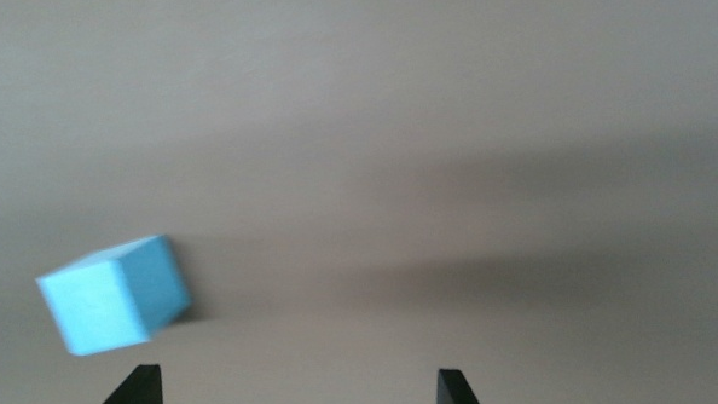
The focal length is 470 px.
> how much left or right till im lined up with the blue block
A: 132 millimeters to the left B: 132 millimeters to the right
A: 132 millimeters to the left
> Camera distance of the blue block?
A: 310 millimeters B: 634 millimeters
A: 310 millimeters
